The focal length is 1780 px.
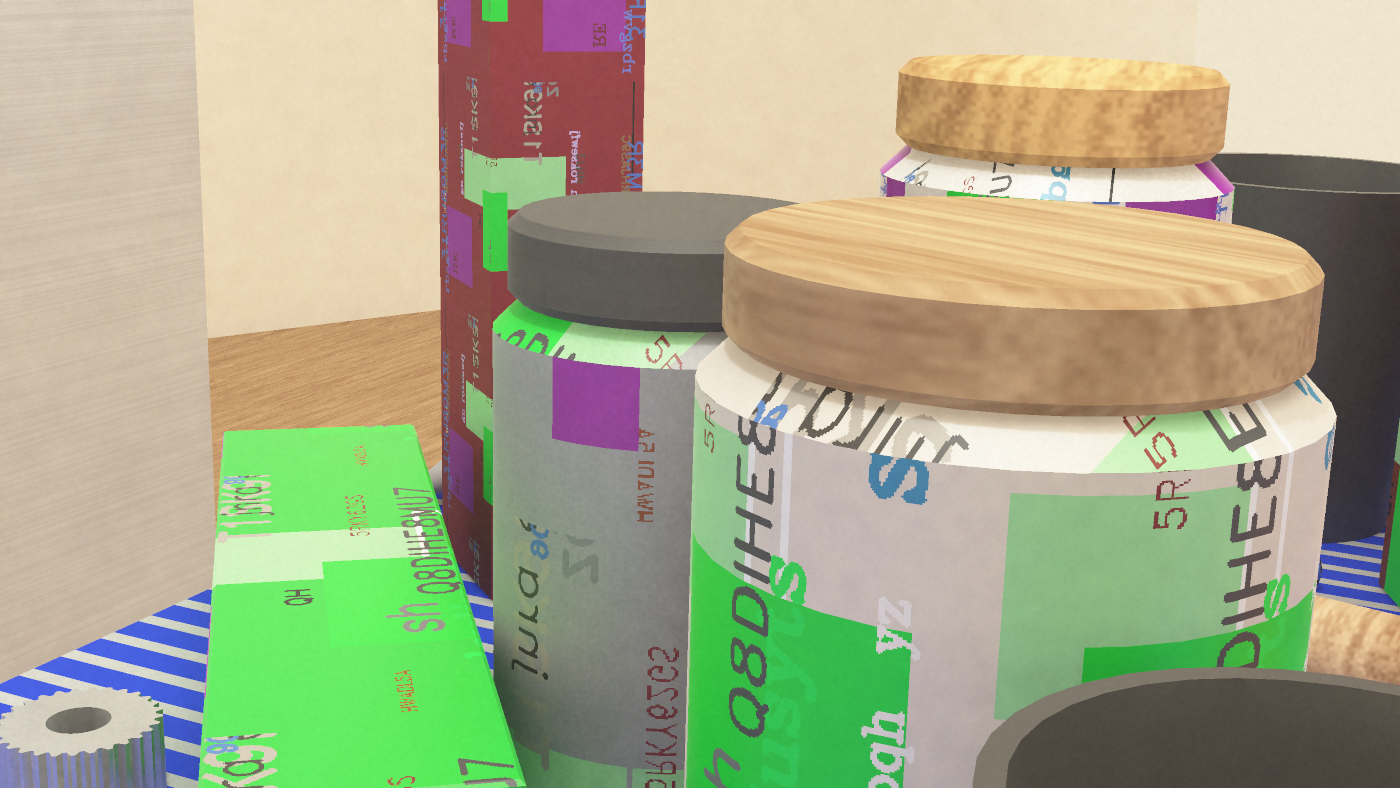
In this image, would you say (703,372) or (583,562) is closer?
(703,372)

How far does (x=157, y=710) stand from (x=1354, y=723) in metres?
0.228

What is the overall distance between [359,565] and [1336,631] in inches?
7.89

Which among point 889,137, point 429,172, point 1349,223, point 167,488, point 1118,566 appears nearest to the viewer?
point 1118,566

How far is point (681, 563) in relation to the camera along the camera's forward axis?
289 mm

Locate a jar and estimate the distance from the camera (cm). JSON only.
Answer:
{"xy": [989, 475], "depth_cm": 20.1}

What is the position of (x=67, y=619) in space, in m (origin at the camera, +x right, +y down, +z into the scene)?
(-0.299, 0.106, 0.840)

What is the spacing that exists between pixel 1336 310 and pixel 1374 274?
1.3 centimetres

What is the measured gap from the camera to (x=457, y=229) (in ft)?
1.432

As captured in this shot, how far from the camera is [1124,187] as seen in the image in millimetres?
294

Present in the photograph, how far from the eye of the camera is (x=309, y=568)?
1.118ft

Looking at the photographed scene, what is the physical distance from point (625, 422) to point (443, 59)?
18.2cm

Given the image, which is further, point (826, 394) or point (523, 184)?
point (523, 184)

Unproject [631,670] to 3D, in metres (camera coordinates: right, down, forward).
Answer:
(-0.011, 0.046, 0.294)

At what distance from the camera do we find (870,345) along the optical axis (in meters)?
0.207

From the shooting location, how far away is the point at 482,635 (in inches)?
16.33

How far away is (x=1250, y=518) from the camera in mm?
208

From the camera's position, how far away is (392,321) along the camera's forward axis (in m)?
3.889
